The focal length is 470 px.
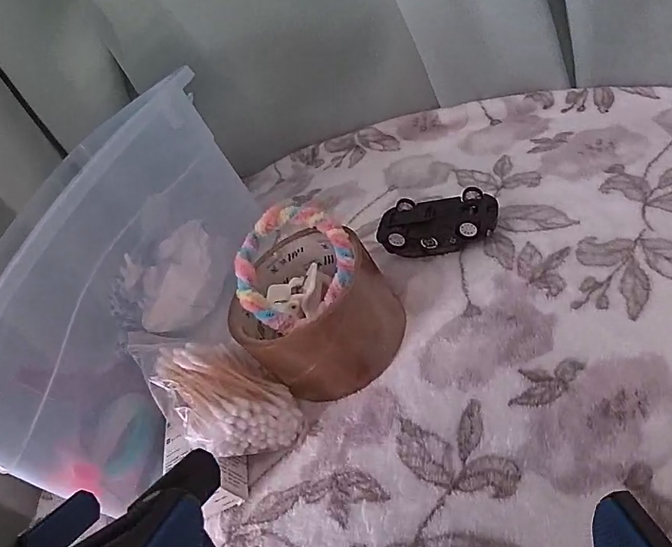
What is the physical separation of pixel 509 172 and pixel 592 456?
200 millimetres

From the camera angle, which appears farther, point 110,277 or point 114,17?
point 114,17

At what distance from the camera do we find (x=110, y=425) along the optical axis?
0.807ft

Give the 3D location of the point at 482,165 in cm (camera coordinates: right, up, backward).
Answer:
(10.0, 7.8, -31.5)

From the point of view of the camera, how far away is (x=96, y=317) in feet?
0.798

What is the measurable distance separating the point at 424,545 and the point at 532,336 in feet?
0.352

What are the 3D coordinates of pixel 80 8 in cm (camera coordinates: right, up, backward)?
(-24.4, 25.8, -34.6)

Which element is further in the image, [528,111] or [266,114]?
[266,114]

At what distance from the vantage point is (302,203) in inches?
15.86

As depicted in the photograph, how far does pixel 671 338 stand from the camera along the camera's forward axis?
0.542 ft

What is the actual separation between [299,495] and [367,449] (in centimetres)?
4.2

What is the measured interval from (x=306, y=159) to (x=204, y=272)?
0.182 metres

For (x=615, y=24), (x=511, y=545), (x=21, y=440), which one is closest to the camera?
(x=511, y=545)

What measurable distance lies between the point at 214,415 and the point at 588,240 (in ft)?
0.697

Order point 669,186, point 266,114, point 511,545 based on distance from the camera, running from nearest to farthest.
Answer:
point 511,545 → point 669,186 → point 266,114

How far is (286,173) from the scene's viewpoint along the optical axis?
18.27 inches

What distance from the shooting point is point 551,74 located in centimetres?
30.8

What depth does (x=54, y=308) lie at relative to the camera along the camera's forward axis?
21.8 centimetres

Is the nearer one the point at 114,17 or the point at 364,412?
the point at 364,412

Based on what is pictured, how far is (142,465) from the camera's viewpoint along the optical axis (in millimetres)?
262

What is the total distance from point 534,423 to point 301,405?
125 mm

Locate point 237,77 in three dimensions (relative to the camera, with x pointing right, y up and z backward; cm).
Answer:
(-8.8, 17.3, -38.2)

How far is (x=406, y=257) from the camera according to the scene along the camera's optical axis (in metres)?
0.288
